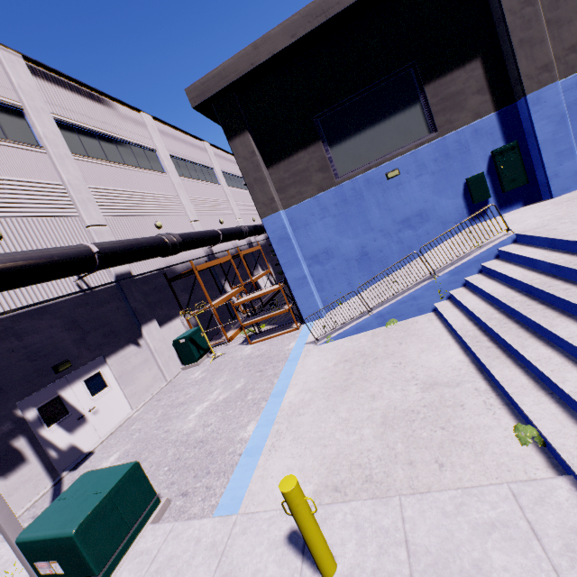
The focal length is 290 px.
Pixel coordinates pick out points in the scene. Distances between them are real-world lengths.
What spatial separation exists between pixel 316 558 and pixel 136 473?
372 centimetres

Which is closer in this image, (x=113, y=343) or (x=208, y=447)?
(x=208, y=447)

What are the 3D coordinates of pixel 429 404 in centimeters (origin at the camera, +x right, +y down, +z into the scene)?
(256, 210, 524)

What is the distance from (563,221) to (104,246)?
14235 millimetres

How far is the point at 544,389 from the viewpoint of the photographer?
167 inches

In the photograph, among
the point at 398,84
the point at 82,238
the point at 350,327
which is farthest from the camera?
the point at 82,238

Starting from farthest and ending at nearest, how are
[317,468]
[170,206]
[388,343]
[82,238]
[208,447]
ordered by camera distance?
[170,206], [82,238], [388,343], [208,447], [317,468]

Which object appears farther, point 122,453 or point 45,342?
point 45,342

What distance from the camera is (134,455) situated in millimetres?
7969

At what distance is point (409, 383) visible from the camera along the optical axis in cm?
604

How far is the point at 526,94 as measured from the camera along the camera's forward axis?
31.0 feet

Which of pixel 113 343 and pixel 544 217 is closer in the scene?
pixel 544 217

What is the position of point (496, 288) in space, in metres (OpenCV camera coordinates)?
(5.02, -0.01, 6.97)

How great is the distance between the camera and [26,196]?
10383 millimetres

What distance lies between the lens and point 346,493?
13.8 feet

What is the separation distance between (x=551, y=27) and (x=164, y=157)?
19368mm

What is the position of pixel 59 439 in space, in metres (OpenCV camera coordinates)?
(-7.06, 4.66, 8.91)

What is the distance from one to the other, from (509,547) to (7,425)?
36.4 ft

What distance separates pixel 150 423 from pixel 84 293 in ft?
18.4

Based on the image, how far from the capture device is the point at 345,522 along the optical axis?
146 inches

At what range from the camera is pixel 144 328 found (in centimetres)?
1292

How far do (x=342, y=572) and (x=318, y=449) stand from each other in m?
2.09

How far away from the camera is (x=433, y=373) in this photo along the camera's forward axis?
19.8ft
